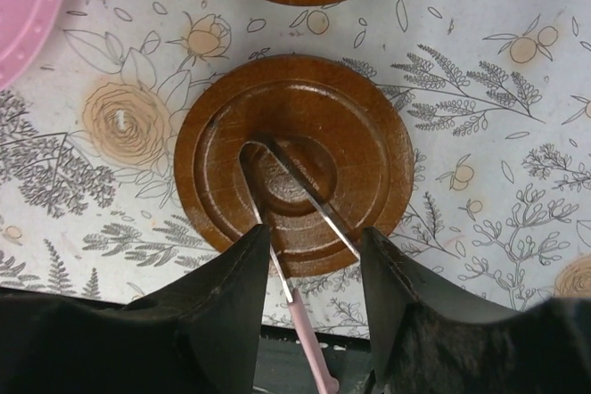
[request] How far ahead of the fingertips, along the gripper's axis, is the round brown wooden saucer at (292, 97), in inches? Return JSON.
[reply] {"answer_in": 2}
